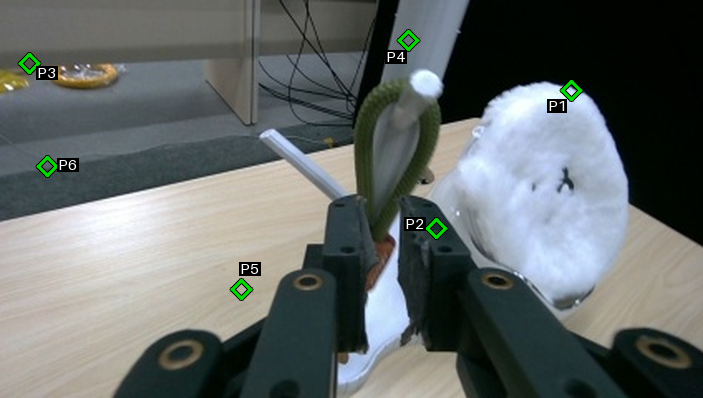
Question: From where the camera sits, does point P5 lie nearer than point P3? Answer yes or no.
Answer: yes

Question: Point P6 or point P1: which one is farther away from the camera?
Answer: point P6

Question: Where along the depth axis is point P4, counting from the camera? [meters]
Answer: 0.112 m

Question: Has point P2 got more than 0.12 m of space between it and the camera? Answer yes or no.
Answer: no

